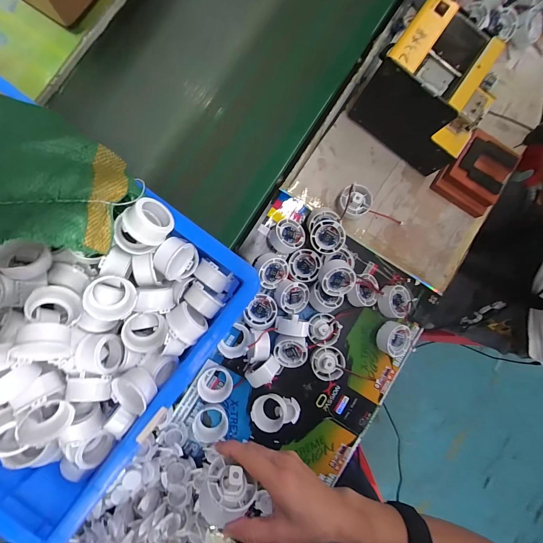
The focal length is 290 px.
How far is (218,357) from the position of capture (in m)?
0.49

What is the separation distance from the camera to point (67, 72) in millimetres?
502

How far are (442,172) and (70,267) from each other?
608 mm

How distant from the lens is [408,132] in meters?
0.48

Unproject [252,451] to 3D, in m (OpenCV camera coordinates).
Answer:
(-0.020, 0.190, 0.309)

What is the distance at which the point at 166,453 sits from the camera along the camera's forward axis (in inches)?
17.84

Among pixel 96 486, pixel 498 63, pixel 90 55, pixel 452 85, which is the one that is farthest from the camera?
pixel 498 63

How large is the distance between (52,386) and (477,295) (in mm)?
803

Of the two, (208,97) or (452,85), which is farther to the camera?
(208,97)

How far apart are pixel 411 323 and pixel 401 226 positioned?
171 millimetres

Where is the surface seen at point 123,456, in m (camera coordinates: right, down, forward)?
(-0.177, 0.221, 0.352)

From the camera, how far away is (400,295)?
49.3 cm

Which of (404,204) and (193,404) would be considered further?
(404,204)

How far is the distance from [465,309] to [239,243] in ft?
1.85

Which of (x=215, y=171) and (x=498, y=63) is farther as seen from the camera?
(x=498, y=63)

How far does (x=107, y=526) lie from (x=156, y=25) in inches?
32.18

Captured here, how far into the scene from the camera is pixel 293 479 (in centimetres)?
29.2

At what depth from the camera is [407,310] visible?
490mm

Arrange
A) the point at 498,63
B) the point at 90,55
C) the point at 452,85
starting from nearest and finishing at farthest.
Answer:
the point at 452,85 < the point at 90,55 < the point at 498,63

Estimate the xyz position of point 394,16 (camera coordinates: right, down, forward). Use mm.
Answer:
(233, -482, 555)

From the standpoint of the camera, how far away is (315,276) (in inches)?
18.83

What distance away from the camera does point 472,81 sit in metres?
0.40

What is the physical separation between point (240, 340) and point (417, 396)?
104.1cm
